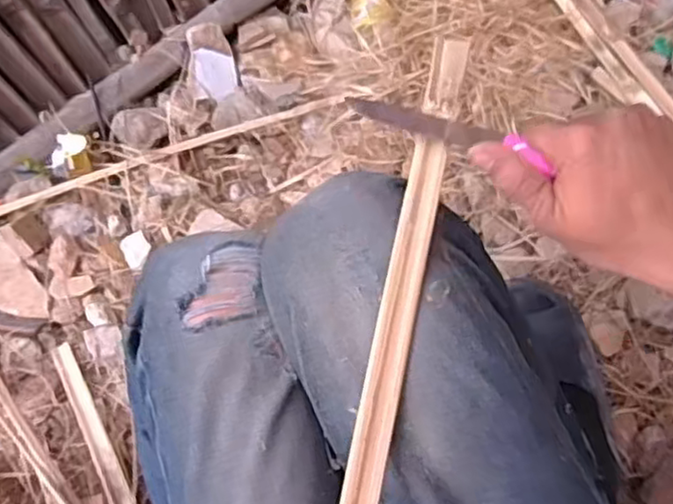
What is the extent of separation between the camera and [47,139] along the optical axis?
952 mm

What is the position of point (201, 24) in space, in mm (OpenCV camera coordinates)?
(-185, -316, 1022)

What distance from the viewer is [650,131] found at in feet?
1.248

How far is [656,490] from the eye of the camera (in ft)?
2.371

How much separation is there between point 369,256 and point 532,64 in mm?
690

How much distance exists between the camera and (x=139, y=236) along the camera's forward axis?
93.8cm

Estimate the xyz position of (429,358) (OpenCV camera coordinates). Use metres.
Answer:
(0.053, 0.061, 0.381)

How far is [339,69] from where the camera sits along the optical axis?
1022mm

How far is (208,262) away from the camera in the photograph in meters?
0.448

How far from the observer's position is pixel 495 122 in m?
0.941

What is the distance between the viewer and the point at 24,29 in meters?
0.930

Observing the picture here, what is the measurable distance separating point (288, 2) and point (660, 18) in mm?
557

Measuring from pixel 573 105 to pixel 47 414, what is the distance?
2.607 ft

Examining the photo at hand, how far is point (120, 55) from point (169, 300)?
0.671m

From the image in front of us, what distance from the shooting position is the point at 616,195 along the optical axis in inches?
14.55

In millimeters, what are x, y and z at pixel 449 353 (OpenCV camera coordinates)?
(65, 58, 384)

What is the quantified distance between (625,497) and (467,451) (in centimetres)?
47.6

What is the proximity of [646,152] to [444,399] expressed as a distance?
17.7 centimetres
